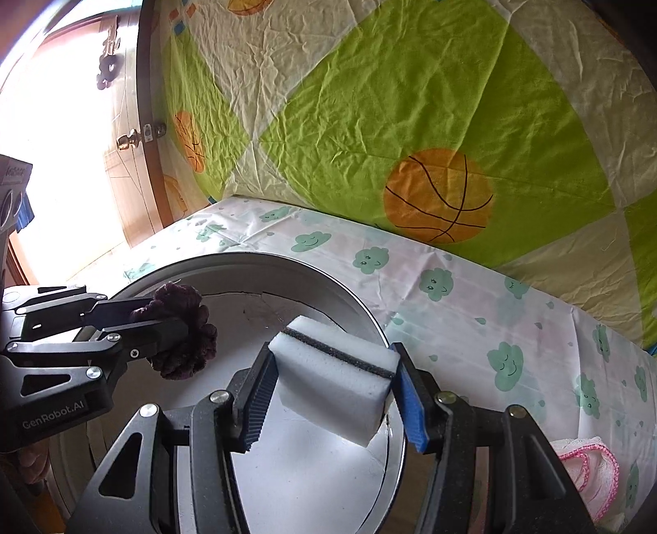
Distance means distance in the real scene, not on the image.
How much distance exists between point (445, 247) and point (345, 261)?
0.489 ft

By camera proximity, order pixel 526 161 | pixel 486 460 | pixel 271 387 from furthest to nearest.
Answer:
pixel 526 161, pixel 486 460, pixel 271 387

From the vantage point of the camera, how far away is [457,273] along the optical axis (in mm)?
306

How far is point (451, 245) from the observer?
0.328 metres

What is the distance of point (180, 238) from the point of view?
38.8cm

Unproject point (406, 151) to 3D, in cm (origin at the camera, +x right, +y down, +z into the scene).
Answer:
(9.2, -16.1, 27.0)

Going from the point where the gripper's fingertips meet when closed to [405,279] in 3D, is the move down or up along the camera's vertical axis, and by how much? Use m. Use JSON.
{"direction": "up", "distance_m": 0.040}

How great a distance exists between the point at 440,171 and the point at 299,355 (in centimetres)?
27.2

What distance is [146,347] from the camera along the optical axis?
4.02 inches

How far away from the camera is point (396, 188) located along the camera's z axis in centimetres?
31.1

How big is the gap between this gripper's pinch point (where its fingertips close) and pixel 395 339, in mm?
117

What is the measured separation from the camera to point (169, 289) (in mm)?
133

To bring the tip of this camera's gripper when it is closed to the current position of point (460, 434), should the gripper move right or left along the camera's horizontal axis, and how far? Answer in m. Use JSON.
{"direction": "right", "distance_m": 0.036}

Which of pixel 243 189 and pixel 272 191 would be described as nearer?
pixel 272 191

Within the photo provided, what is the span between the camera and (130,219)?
0.839 m

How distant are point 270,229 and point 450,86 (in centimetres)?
33.6

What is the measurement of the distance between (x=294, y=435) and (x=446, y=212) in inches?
11.84

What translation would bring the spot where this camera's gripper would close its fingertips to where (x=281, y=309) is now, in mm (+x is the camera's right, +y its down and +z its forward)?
(-49, -11, 110)

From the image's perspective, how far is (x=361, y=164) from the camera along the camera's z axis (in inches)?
12.43

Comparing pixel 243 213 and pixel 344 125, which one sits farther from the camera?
pixel 243 213

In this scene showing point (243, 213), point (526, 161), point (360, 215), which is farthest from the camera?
point (243, 213)

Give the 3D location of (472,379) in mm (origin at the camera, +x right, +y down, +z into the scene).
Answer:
(126, 86, 188)

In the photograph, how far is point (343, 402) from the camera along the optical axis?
97 mm

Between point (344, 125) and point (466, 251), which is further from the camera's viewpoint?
point (466, 251)

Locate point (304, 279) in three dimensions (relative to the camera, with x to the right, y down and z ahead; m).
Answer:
(-0.022, -0.003, 0.213)

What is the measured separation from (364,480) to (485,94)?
360 millimetres

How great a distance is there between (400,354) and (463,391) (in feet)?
0.416
